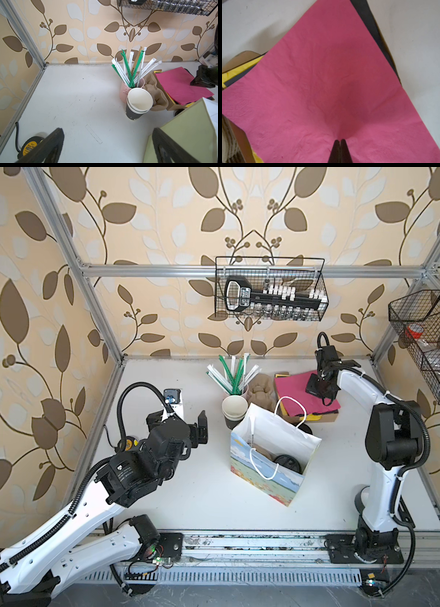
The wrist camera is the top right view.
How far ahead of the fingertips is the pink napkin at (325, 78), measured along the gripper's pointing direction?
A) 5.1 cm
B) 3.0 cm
A
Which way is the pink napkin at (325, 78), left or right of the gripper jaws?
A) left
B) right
A
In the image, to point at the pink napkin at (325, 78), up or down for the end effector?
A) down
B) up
B
